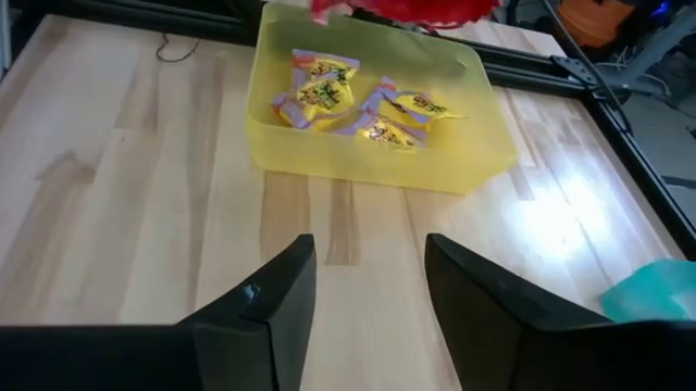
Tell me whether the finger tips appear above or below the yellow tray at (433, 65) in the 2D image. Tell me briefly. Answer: In the 2D image, the finger tips are below the yellow tray at (433, 65).
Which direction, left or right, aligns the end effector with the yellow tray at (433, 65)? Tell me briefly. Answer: Confirmed: right.
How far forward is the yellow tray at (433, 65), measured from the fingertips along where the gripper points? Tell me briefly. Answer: Roughly 0.387 meters.
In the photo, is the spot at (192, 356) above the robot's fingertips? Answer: No.
